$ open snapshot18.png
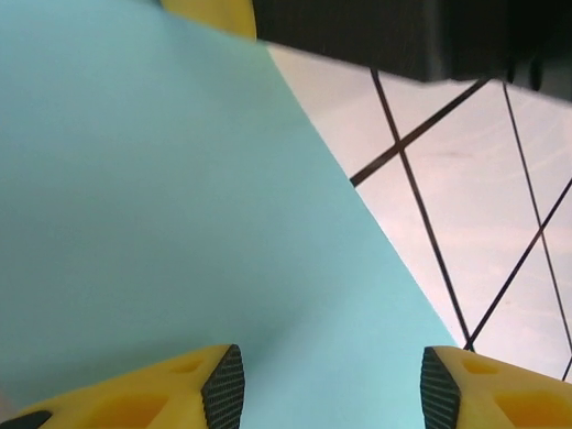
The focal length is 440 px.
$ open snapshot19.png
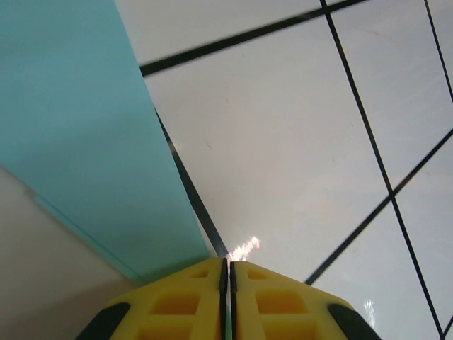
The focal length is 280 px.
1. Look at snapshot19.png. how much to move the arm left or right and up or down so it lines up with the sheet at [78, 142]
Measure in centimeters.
4.2 centimeters to the left and 4.5 centimeters up
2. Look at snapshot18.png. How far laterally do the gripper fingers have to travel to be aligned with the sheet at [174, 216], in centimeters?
3.9 centimeters to the left
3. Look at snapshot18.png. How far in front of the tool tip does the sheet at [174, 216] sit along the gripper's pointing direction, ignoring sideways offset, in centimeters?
2.7 centimeters
